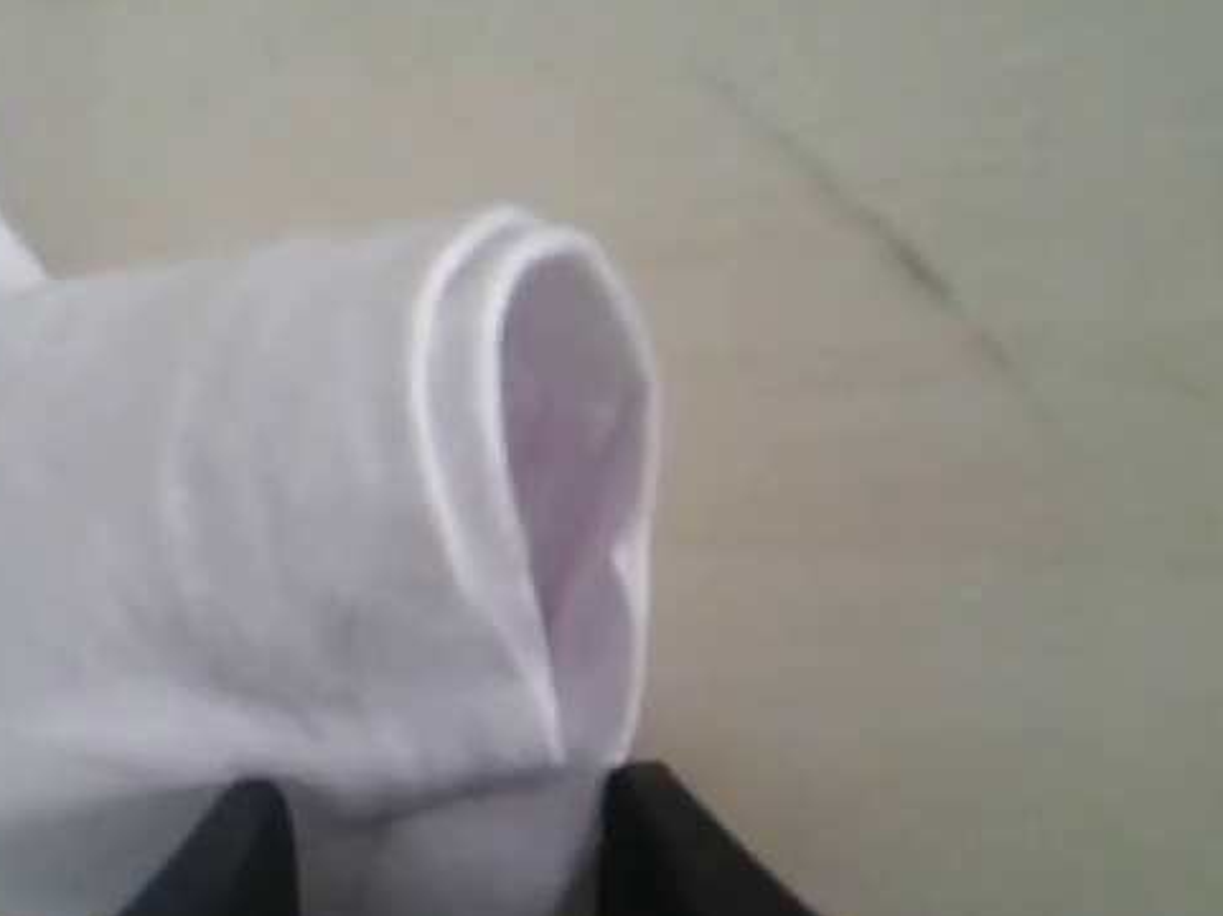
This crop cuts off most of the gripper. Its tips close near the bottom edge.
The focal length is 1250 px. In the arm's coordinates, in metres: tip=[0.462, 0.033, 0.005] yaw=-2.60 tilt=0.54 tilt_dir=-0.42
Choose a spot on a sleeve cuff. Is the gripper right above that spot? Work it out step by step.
Sleeve cuff: at (504, 611)
Spot straight below the gripper: (465, 877)
Gap right in the picture ≈ 0.007 m
Gap up in the picture ≈ 0.025 m
Picture right, in the arm's axes = (cos(yaw), sin(yaw)) = (cos(-2.60), sin(-2.60)) = (-0.857, -0.516)
Picture up, in the arm's axes = (-sin(yaw), cos(yaw)) = (0.516, -0.857)
Move = gap right * picture right + gap up * picture up = 0.007 * (-0.857, -0.516) + 0.025 * (0.516, -0.857) = (0.007, -0.025) m
New position = tip + move = (0.462, 0.033) + (0.007, -0.025) = (0.469, 0.008) m
Distance to move = sqrt(0.007^2 + (-0.025)^2) = 0.026 m
Lined up (within 0.02 m)? 0.026 >= 0.02, so no
